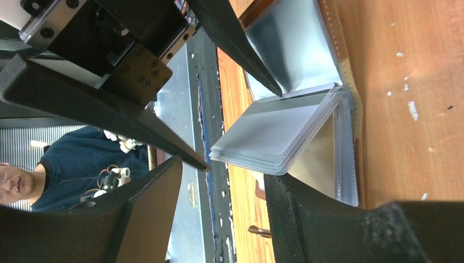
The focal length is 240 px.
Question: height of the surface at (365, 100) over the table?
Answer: 0.0 cm

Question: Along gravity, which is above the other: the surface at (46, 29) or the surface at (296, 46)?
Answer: the surface at (46, 29)

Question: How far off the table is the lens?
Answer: 11.9 cm

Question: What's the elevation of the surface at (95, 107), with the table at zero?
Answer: 13.0 cm

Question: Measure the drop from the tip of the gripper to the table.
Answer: 6.2 cm

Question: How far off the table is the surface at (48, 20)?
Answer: 14.8 cm

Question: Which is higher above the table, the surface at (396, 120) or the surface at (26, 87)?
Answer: the surface at (26, 87)

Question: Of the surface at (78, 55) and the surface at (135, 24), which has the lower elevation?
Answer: the surface at (135, 24)

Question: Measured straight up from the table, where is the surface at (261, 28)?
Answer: 2.2 cm

